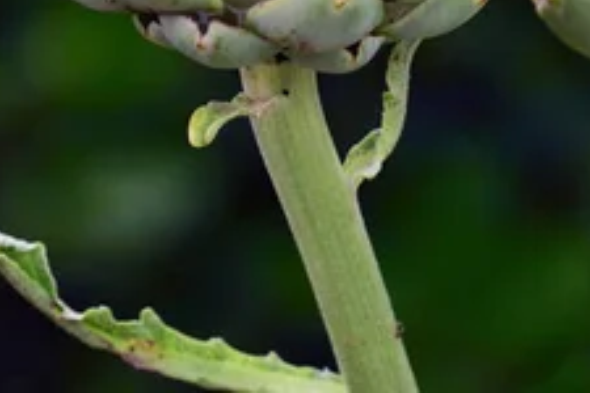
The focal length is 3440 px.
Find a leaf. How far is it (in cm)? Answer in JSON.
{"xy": [392, 121], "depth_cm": 52.5}
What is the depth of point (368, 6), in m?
0.499
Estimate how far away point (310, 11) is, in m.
0.497
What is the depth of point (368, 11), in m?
0.500
